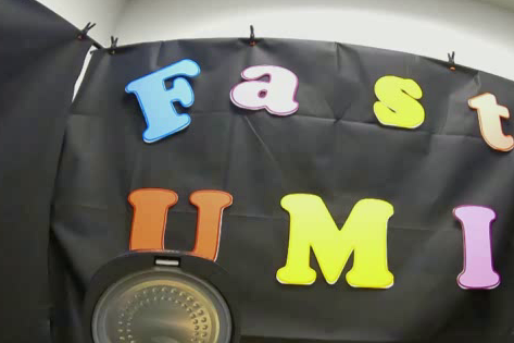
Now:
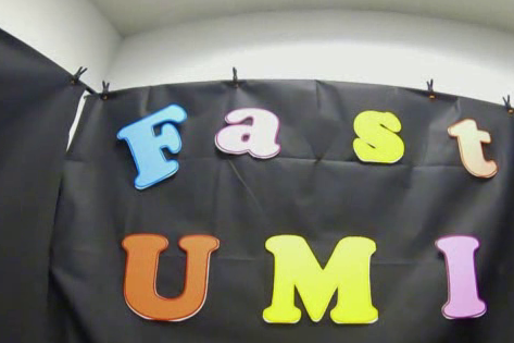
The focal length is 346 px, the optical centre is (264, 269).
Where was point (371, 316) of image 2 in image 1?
[386, 281]
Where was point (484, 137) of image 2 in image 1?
[503, 112]
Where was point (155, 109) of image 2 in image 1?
[167, 63]
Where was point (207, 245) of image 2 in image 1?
[219, 201]
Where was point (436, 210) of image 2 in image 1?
[454, 179]
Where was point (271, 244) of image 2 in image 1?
[286, 202]
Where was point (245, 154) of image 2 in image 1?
[261, 110]
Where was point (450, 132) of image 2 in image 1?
[470, 104]
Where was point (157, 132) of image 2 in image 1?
[168, 85]
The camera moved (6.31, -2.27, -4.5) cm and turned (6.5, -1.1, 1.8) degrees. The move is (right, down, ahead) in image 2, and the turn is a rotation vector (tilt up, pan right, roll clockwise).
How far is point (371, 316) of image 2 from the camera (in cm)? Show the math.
In image 1: (386, 281)
Lens distortion: too large to triangulate
Depth ≈ 105.1 cm
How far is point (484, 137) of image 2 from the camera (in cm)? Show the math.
In image 1: (503, 112)
Lens distortion: too large to triangulate
Depth ≈ 111.2 cm
